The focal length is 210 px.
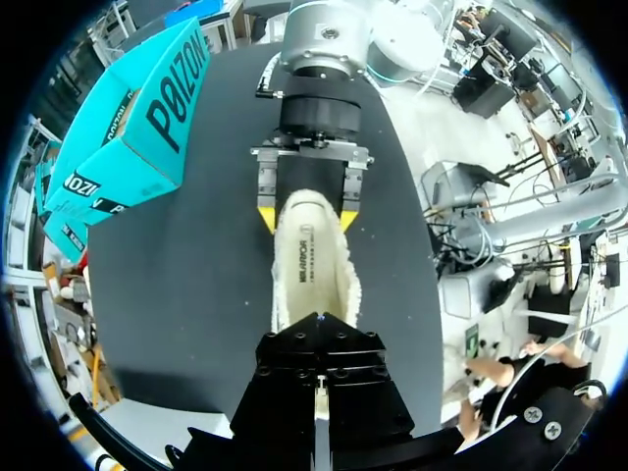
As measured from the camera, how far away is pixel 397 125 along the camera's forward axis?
1.225 m

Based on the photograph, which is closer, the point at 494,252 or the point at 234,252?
the point at 234,252

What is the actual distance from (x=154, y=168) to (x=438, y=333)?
1.624 feet

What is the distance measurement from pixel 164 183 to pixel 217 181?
0.087m

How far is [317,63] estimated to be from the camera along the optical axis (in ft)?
0.488

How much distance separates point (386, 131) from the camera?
327 millimetres

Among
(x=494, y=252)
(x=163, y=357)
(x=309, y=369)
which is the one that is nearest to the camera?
(x=309, y=369)

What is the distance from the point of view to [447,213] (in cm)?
90.4

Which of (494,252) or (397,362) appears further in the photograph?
(494,252)

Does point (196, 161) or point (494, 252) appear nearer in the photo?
point (196, 161)

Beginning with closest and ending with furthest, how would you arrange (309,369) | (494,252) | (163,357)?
(309,369)
(163,357)
(494,252)

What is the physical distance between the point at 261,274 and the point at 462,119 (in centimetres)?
221.0

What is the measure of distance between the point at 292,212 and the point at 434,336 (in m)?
0.299

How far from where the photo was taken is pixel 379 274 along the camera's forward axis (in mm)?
286

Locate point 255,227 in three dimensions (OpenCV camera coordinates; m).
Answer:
(-0.087, -0.019, 0.273)

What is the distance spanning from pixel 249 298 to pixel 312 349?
207 millimetres

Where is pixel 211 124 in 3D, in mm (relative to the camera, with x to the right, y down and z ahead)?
(-190, -207, 287)

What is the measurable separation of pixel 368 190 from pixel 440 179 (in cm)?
77.3

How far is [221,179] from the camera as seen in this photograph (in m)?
0.276

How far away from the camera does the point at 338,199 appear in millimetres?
293

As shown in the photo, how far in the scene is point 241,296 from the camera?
25.8 cm

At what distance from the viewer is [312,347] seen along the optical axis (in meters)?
0.076

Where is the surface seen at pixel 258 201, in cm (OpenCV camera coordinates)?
(-6.8, -4.5, 22.3)
